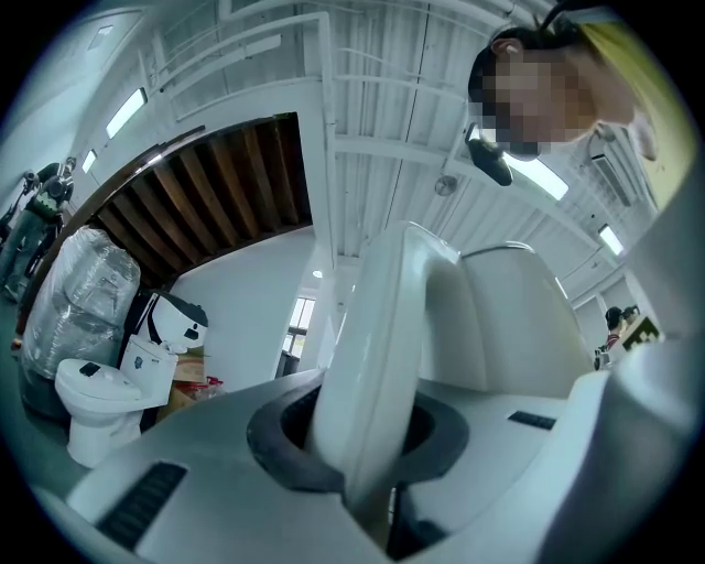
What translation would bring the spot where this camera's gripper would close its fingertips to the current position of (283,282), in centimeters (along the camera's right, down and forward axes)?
(-77.2, -6.5, 165.7)

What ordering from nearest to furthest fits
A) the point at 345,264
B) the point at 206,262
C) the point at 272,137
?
the point at 272,137
the point at 206,262
the point at 345,264

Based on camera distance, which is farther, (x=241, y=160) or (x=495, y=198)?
(x=495, y=198)

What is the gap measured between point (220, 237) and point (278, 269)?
874 mm

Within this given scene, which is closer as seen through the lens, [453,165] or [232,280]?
[453,165]

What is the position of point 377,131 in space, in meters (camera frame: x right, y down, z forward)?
(0.225, -1.390, 1.199)

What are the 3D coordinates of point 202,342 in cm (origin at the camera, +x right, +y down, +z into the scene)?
(-141.6, 55.1, 120.5)

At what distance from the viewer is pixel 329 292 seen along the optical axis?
279.9cm

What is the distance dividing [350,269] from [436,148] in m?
2.04

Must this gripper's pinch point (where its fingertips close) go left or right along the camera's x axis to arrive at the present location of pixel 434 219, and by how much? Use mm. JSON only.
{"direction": "right", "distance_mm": 1031}

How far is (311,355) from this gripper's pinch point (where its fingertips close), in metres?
2.46

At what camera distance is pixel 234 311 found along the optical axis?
1.53 m

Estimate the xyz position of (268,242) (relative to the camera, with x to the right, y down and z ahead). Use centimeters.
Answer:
(-112.7, -54.5, 205.5)

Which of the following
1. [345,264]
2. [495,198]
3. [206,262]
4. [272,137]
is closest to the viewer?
[272,137]

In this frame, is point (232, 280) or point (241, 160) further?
point (232, 280)

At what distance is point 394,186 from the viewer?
1657 millimetres

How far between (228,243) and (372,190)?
1.87 metres

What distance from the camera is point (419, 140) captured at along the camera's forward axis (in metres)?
1.20

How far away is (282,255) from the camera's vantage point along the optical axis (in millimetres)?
1965

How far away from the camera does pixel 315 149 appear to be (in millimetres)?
1209

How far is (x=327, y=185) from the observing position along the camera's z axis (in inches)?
60.30

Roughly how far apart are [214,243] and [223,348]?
50.28 inches

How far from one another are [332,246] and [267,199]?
3.341ft

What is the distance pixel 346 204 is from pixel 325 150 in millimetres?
775

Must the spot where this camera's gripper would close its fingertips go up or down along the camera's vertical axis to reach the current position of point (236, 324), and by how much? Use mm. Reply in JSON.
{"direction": "down", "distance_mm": 361}

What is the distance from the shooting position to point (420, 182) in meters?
1.55

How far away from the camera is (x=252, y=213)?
1725 mm
